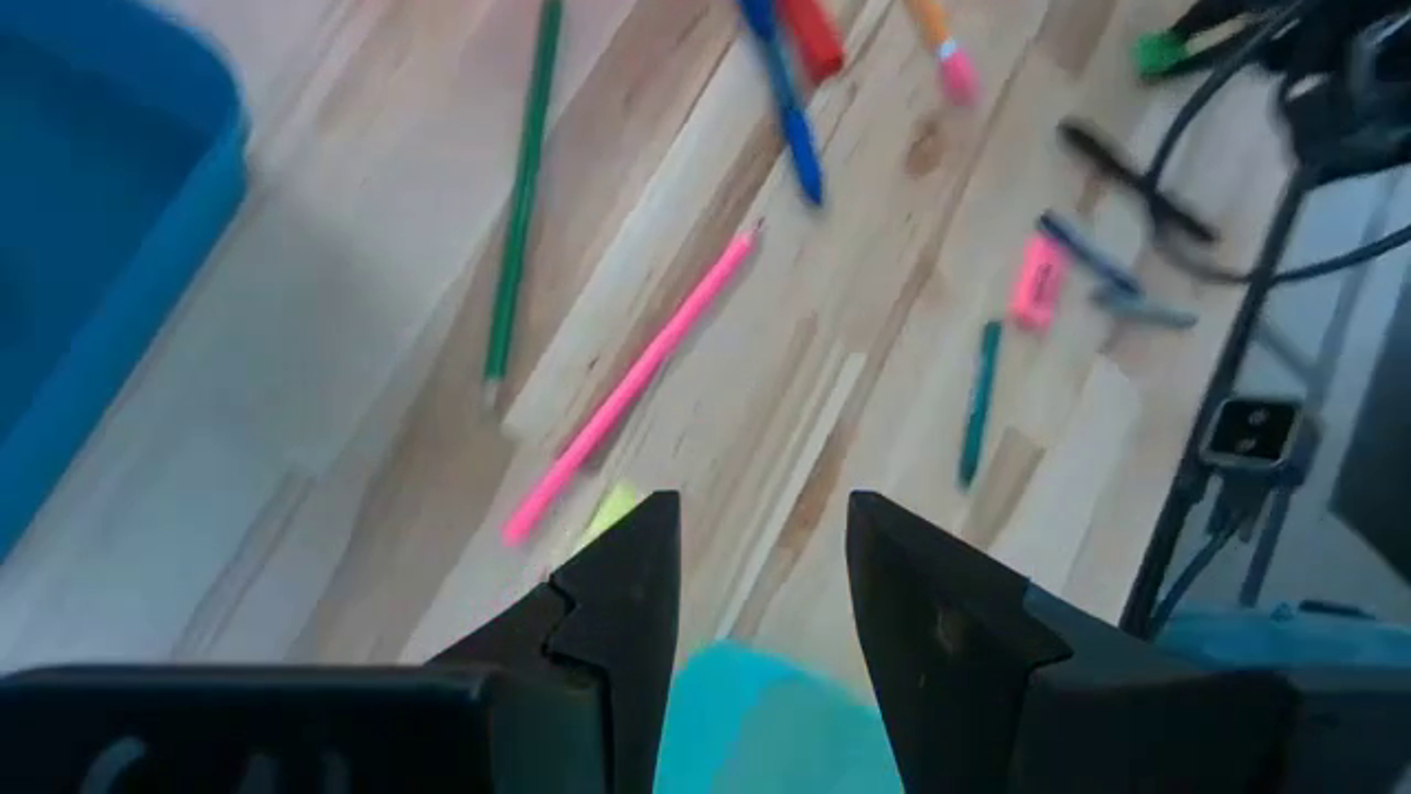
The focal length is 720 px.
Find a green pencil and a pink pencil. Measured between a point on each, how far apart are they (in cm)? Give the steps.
Green pencil: at (519, 188), depth ≈ 28.3 cm
Pink pencil: at (636, 380), depth ≈ 29.8 cm
Offset in the image plane ≈ 8.8 cm
Depth offset = 29.8 - 28.3 = 1.5 cm
Total distance = √(offset in the image plane² + depth offset²) = √(8.8² + 1.5²) = 8.9 cm
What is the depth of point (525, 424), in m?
0.285
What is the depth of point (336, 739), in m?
0.036
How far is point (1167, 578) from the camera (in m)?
0.430
